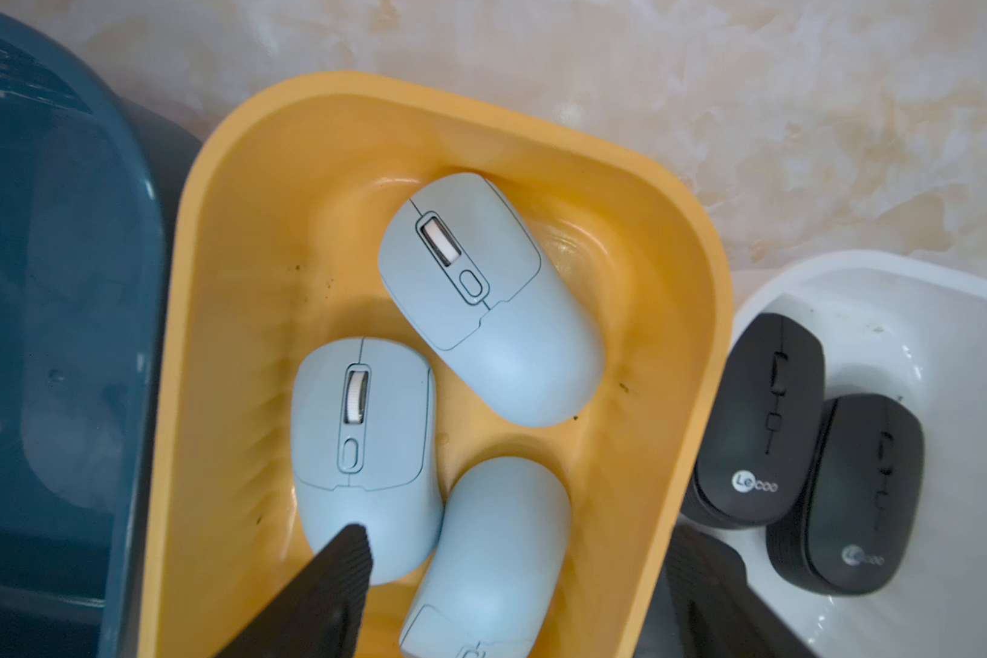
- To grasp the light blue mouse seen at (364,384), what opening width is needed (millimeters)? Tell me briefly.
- Probably around 54 mm.
